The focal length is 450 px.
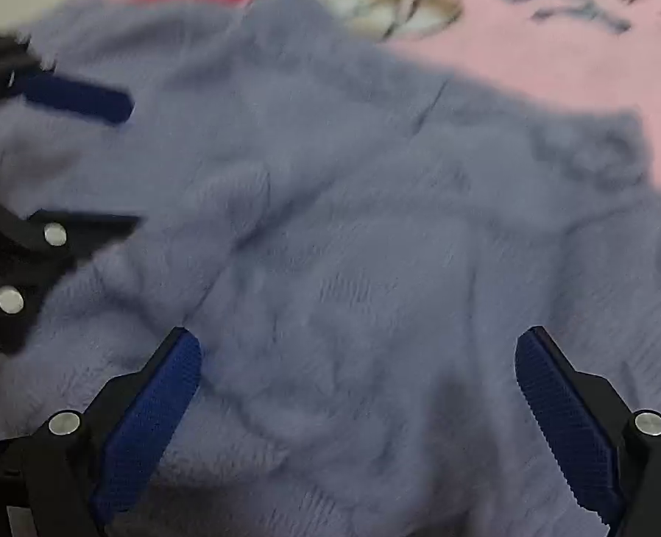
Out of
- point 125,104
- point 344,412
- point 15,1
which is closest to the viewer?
point 344,412

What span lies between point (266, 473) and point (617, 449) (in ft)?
0.331

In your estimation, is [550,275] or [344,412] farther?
[550,275]

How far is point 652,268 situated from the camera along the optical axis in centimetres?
15.9

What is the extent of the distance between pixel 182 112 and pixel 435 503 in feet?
0.707

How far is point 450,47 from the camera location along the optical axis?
0.324 metres

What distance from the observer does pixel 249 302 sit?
15.4 centimetres

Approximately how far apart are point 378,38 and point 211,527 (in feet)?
1.121

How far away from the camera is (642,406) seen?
0.150m

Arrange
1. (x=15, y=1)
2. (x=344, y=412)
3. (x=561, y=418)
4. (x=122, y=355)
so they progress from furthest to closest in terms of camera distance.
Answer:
(x=15, y=1), (x=344, y=412), (x=122, y=355), (x=561, y=418)

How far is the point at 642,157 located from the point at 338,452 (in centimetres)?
19.7

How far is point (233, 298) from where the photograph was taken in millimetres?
153

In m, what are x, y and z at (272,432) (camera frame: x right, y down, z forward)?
(-0.018, 0.051, 0.134)

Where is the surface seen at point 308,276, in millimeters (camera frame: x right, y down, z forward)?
(-8, 3, 162)

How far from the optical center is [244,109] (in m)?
0.217

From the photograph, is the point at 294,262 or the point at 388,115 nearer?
the point at 294,262

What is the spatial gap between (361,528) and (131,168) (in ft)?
0.620

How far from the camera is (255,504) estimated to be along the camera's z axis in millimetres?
126

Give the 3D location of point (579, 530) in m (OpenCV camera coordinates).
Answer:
(0.086, 0.097, 0.124)

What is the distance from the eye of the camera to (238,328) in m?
0.149

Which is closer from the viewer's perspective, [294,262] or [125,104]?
[294,262]

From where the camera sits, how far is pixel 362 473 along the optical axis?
0.134 m

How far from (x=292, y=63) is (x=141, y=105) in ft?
0.299
